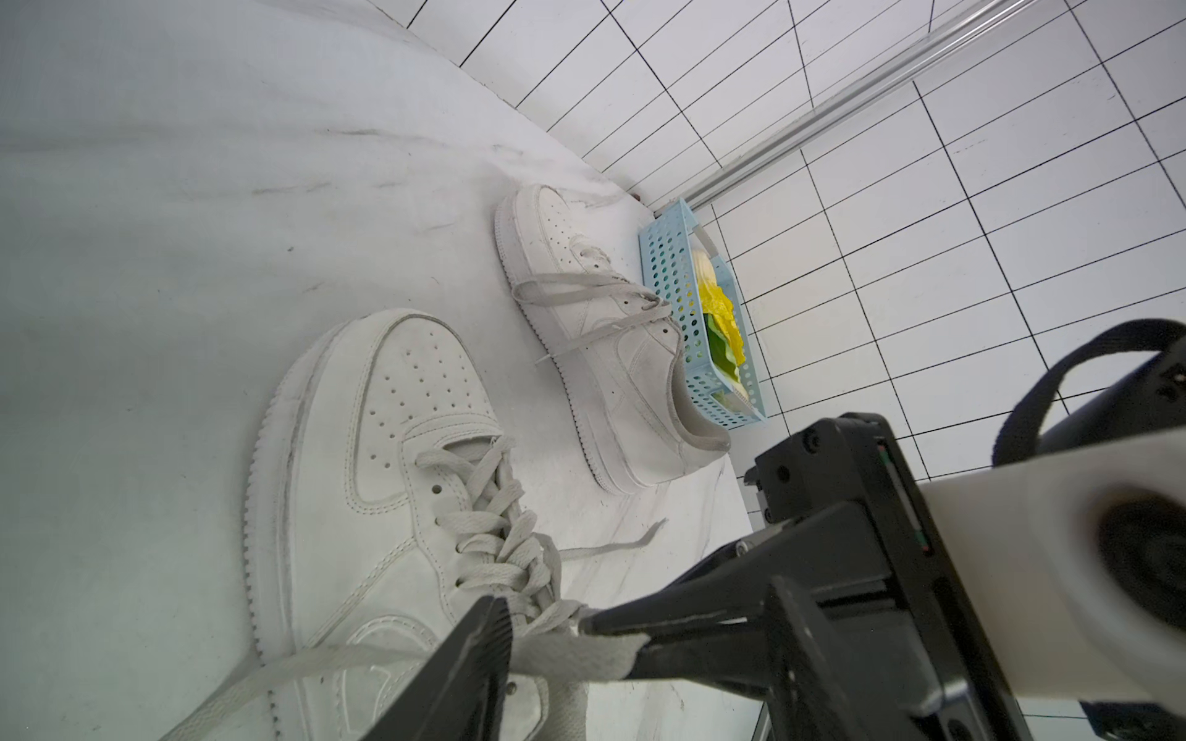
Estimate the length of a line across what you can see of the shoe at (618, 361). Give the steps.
Real span ≈ 25.6 cm
Endpoints: (540, 185), (671, 479)
Span in the image = √((671 - 540)² + (479 - 185)²) = 322 px
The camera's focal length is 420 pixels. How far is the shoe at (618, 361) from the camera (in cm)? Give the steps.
Depth = focal length × real span / span in the image = 420 × 25.6 / 322 = 33.4 cm
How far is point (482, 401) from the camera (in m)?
0.22
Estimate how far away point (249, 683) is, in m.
0.16
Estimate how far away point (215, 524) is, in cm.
16.5
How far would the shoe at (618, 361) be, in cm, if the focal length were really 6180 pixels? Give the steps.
Depth = focal length × real span / span in the image = 6180 × 25.6 / 322 = 491.3 cm
